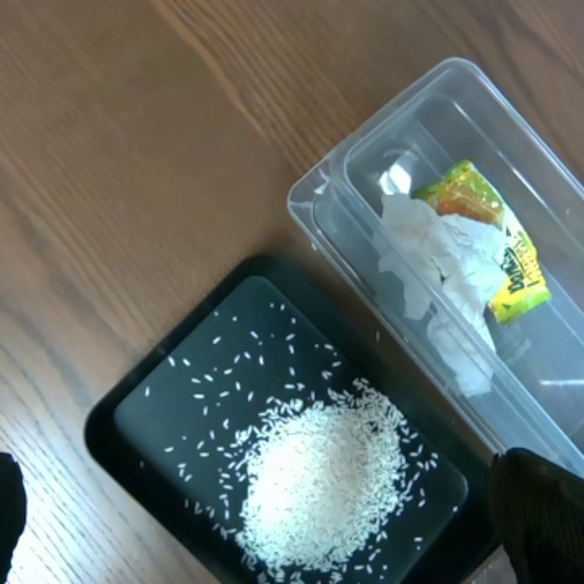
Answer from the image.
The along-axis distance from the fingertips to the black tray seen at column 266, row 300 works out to 297 millimeters.
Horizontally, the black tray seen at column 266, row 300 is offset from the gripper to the right.
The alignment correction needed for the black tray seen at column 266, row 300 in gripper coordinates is 11 millimeters right and 115 millimeters down.
